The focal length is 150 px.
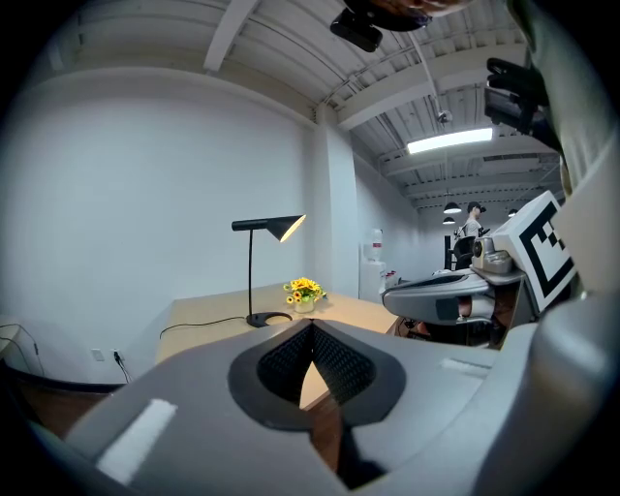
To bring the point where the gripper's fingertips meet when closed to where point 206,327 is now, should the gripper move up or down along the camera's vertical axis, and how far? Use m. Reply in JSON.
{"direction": "down", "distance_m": 0.287}

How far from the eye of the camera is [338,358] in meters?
0.070

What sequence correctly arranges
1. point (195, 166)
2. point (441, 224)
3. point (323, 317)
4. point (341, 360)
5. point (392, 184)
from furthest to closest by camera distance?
point (441, 224), point (392, 184), point (195, 166), point (323, 317), point (341, 360)

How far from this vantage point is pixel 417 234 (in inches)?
196.11

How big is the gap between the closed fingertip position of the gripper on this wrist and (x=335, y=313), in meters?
0.638

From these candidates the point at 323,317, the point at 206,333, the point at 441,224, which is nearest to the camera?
the point at 206,333

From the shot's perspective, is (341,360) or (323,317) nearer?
(341,360)

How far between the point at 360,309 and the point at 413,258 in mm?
5074

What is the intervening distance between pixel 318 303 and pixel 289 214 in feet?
2.817

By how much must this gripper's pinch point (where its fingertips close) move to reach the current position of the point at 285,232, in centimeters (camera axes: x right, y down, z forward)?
(-10.1, -10.8, 42.7)

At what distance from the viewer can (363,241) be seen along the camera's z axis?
197.3cm

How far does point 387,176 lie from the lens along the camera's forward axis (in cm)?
295.3

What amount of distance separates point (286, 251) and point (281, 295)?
47.4 cm

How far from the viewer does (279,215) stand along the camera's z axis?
1271mm

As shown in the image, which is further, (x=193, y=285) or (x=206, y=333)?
(x=193, y=285)

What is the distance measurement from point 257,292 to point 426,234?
595.1cm

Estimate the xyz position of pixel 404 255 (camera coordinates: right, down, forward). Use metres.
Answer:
(2.741, 0.253, 3.821)

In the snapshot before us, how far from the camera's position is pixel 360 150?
2.222 meters

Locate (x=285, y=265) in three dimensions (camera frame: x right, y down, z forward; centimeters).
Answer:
(-22.6, 17.6, 130.5)

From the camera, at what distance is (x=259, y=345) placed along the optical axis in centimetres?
6.4

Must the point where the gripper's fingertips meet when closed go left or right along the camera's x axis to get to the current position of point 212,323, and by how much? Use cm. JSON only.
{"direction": "left", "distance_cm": 43.7}

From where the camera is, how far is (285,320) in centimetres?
61.0

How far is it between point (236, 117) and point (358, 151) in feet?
6.434

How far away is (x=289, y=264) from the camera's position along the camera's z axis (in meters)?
1.331

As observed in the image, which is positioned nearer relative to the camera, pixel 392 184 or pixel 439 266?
pixel 392 184

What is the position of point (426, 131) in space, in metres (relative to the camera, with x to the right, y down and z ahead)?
(1.926, -1.912, 1.644)

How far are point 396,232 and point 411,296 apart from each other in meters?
3.918
